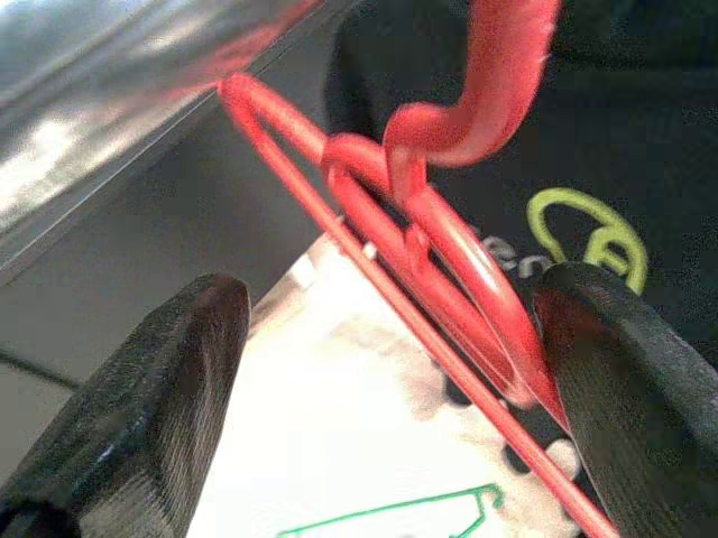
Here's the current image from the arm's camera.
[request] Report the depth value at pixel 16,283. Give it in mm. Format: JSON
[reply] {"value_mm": 402}
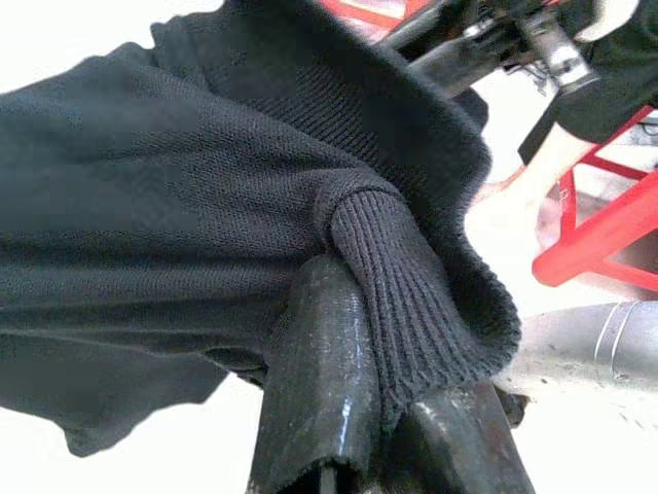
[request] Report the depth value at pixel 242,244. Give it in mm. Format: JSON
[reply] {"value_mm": 95}
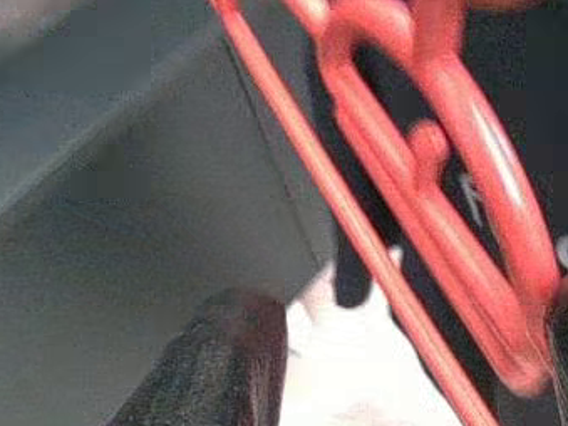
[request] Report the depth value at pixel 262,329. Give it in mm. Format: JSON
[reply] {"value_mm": 85}
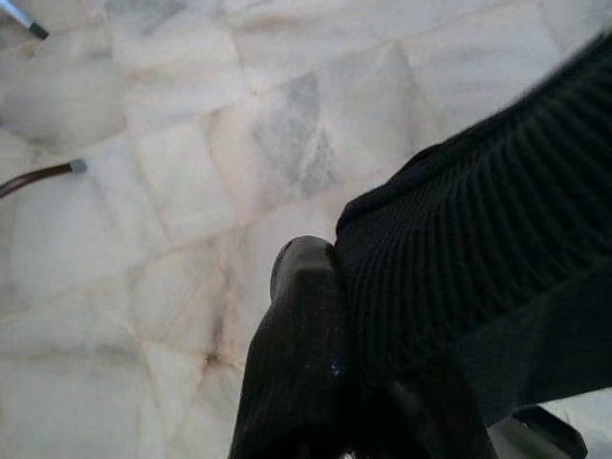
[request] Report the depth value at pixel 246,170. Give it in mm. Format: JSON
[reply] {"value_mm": 761}
